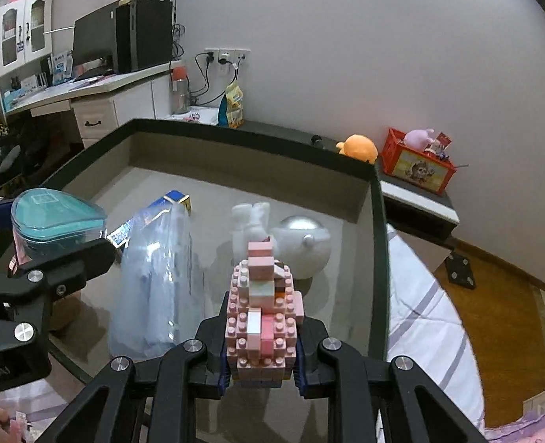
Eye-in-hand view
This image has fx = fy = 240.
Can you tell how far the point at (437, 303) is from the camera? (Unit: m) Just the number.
0.169
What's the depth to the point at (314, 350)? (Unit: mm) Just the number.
72
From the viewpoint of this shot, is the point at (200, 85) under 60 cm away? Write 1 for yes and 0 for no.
0
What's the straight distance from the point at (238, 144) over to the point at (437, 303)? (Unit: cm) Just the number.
23.9
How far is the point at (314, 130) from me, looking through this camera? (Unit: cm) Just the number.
114.9
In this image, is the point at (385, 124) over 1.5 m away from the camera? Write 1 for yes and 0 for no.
0
